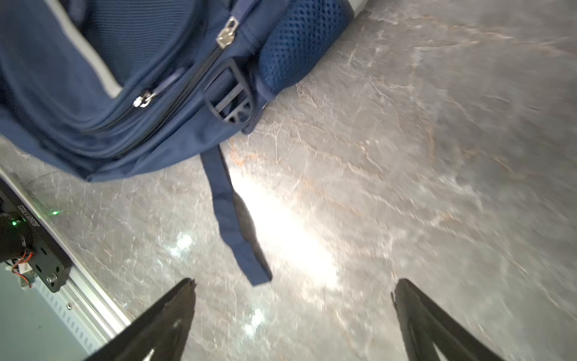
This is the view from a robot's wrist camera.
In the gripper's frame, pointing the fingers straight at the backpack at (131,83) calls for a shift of 5.0 in left and 3.1 in up.
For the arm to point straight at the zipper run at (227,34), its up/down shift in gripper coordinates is 4.2 in up.
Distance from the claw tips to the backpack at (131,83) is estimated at 7.2 in.
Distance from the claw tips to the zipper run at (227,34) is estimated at 5.8 in.
